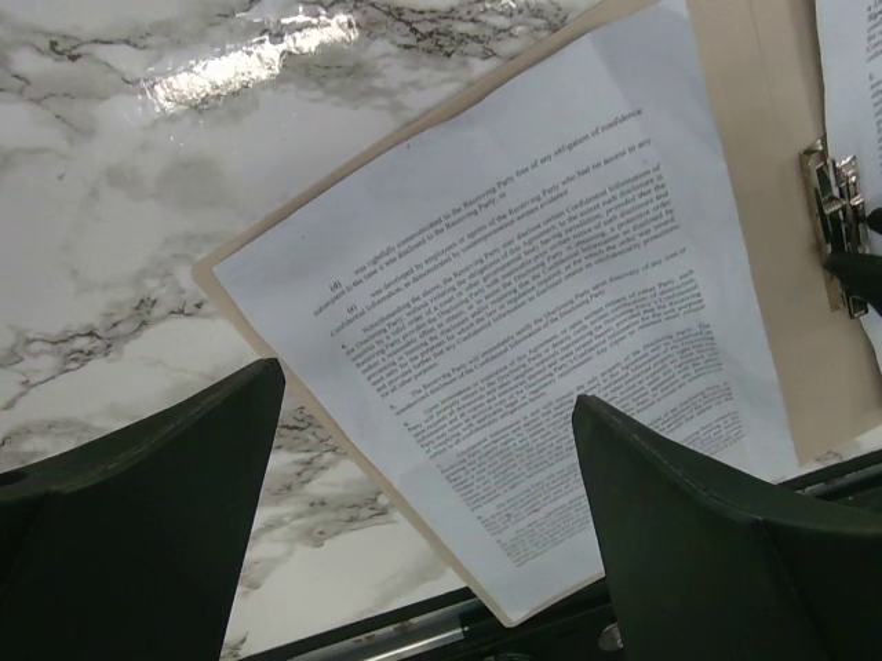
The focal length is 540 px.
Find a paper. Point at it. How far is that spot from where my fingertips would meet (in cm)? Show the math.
Where the fingertips would meet: at (421, 405), depth ≈ 14.9 cm
Paper: at (538, 254), depth ≈ 25.1 cm
Ahead = object depth - fingertip depth = 25.1 - 14.9 = 10.2 cm
Right of the fingertips ≈ 5.0 cm
Down from the fingertips ≈ -5.7 cm
Straight-line distance = √(ahead² + right² + down²) = √(10.2² + 5.0² + (-5.7)²) = 12.7 cm
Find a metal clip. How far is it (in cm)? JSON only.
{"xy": [837, 205], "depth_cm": 26.4}
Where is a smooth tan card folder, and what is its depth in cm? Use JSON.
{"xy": [761, 58], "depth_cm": 23.0}
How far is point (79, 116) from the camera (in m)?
0.20
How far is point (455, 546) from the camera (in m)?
0.32
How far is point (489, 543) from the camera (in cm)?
32.7
